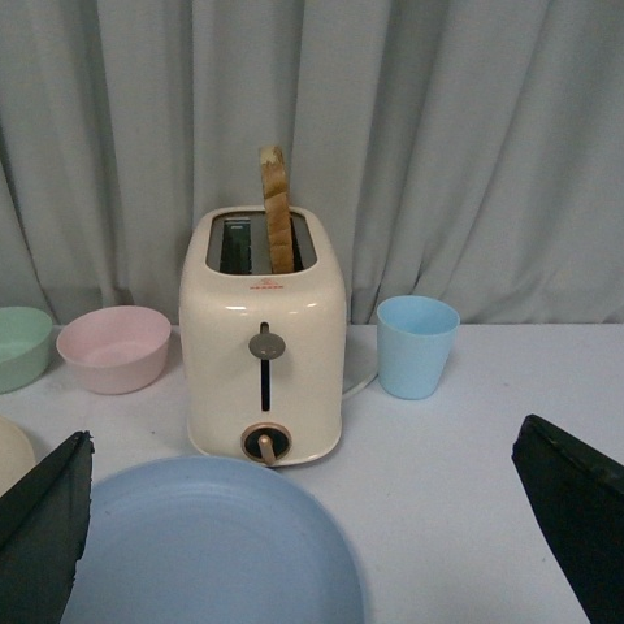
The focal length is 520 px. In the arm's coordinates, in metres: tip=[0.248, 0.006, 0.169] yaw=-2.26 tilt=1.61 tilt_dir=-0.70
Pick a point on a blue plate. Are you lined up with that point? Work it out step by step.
Blue plate: pixel (216, 547)
Where the gripper would land if lowered vertically: below the image
Offset right in the image ≈ -0.033 m
Offset up in the image ≈ 0.170 m
Image right, in the arm's axes = (cos(yaw), sin(yaw)) = (cos(-2.26), sin(-2.26)) = (-0.636, -0.772)
Image up, in the arm's axes = (-sin(yaw), cos(yaw)) = (0.772, -0.636)
Move = offset right × image right + offset up × image up = -0.033 × (-0.636, -0.772) + 0.170 × (0.772, -0.636) = (0.152, -0.083) m
Goal = tip + move = (0.248, 0.006) + (0.152, -0.083) = (0.400, -0.077) m
Distance to move = √(0.152² + (-0.083)²) = 0.173 m
Lined up (within 0.02 m)? 0.173 ≥ 0.02, so no
